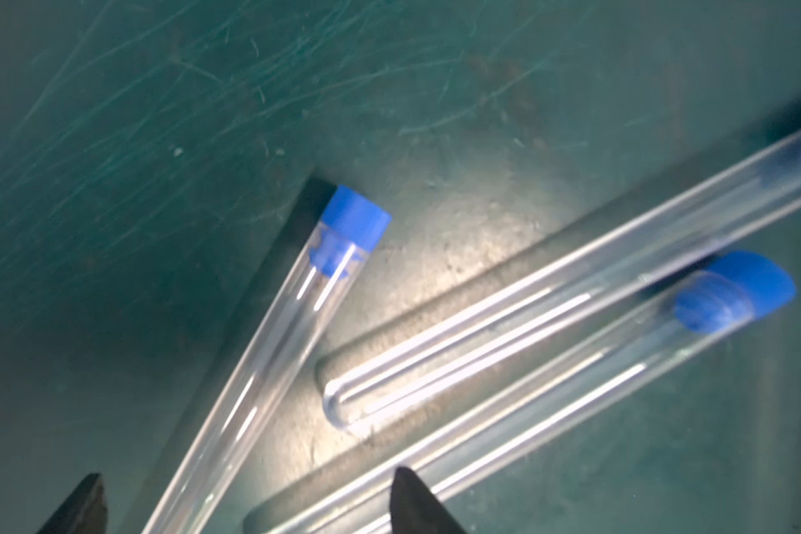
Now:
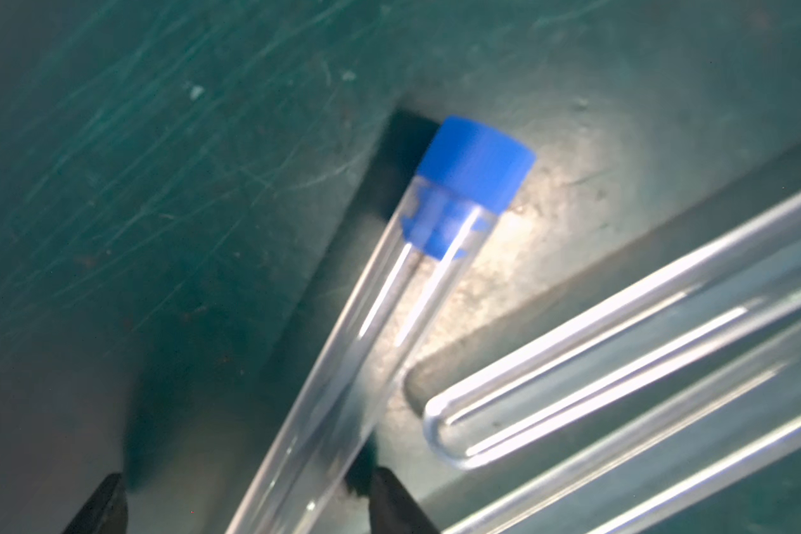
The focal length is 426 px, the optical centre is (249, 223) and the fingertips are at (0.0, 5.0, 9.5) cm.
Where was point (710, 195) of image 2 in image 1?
[517, 251]
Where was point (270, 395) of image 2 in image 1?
[213, 372]
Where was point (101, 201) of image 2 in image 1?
[104, 219]
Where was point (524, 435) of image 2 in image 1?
[396, 405]
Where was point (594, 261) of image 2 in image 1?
[443, 290]
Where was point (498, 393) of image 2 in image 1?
[377, 379]
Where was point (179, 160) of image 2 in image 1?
[162, 196]
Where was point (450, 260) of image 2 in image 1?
[337, 278]
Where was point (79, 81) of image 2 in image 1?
[98, 136]
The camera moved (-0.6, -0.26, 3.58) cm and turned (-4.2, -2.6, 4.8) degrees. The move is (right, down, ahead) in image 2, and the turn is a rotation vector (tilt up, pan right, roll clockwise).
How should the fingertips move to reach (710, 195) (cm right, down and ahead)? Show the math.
Match in image 1: (517, 251)
Lens distortion: small
Corrected for the turn = (517, 251) rotated by (4.2, 2.6, -4.8) degrees = (545, 196)
Disparity in x = 545 − 710 = -165 px
Pixels from centre = 545 − 249 = 296 px
Depth = (focal length × move right − pixels from centre × move ahead) / disparity = (426 × (-0.6) − 296 × 3.58) / (-165) = (-255.6 − 1059.68) / (-165) = -1315.28 / (-165) = 8.0 cm
Right of the camera = (x − centre x) × depth / focal length = (710 − 249) × 8.0 / 426 = 8.7 cm
Down from the camera = (y − centre y) × depth / focal length = (195 − 223) × 8.0 / 426 = -0.5 cm
Offset = (right, down, depth) − fingertips = (8.7, -0.5, 8.0) − (0.0, 5.0, 9.5) = (8.7, -5.5, -1.5) cm
Is that point where the fingertips would close? no
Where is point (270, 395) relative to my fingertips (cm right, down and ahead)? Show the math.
Match in image 1: (213, 372)
Lens distortion: small
Corrected for the turn = (213, 372) rotated by (4.2, 2.6, -4.8) degrees = (244, 339)
Disparity in y = 339 − 395 = -56 px
Pixels from centre = 339 − 223 = 116 px
Depth = (focal length × move down − pixels from centre × move ahead) / disparity = (426 × (-0.26) − 116 × 3.58) / (-56) = (-110.76 − 415.28) / (-56) = -526.04 / (-56) = 9.4 cm
Right of the camera ≈ 0.5 cm
Down from the camera ≈ 3.5 cm
Offset = (right, down, depth) − fingertips = (0.5, 3.5, 9.4) − (0.0, 5.0, 9.5) = (0.5, -1.5, -0.1) cm
Is that point where the fingertips would close? maybe
